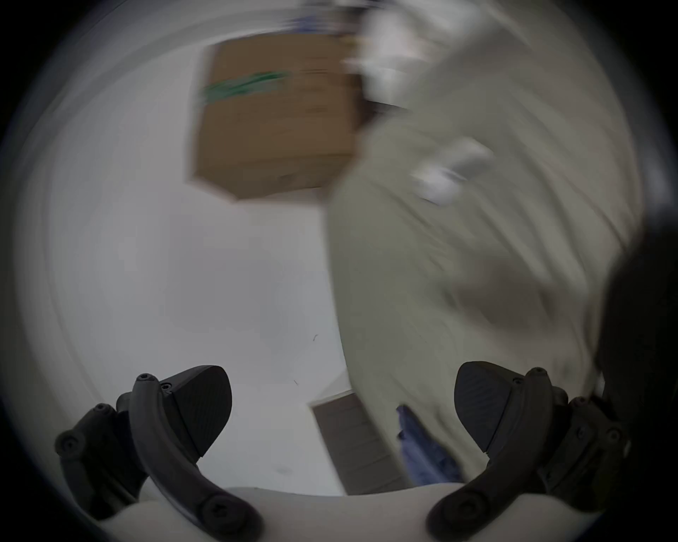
Prompt: Estimate the distance from the camera to point (227,366). No need to be exact.
Response: 1.11m

Prompt: What's the depth of point (343,372) in this frame? No need to be exact.
Response: 1.39m

Prompt: From where this photo was taken, how far away is point (183,211)? No need to be exact.
Response: 0.88m

Prompt: How much more depth does point (241,401) have than point (367,319)? No need to be exact.
Response: 0.45m

